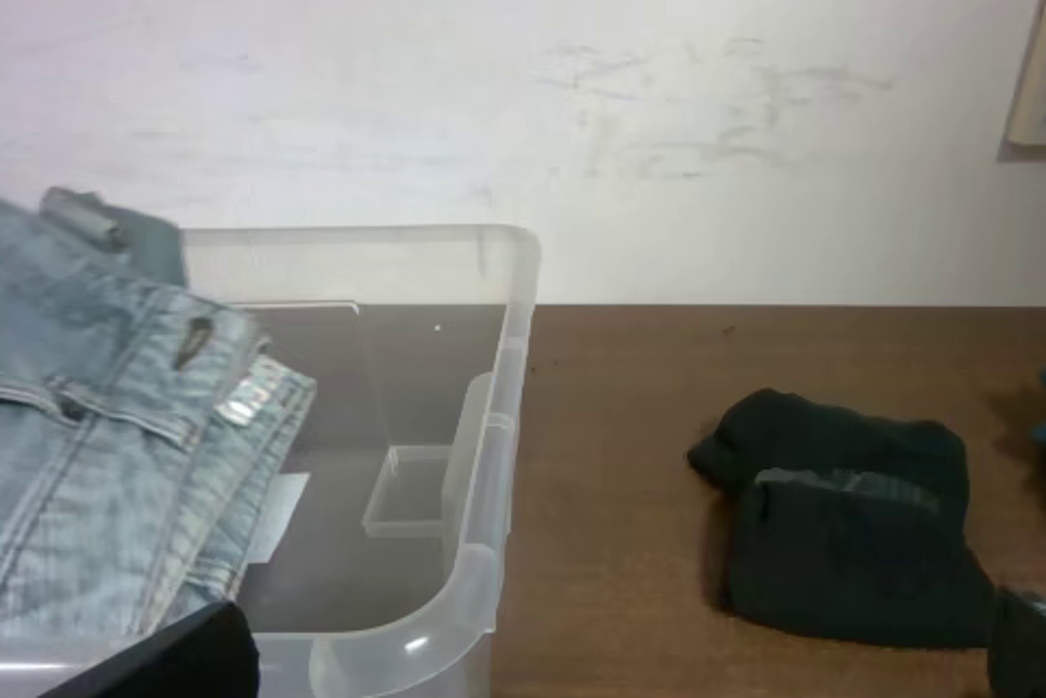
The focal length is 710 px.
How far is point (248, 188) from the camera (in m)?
0.584
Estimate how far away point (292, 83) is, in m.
0.546
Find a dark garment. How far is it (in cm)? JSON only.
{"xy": [781, 431], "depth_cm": 38.9}
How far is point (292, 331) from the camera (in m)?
0.400
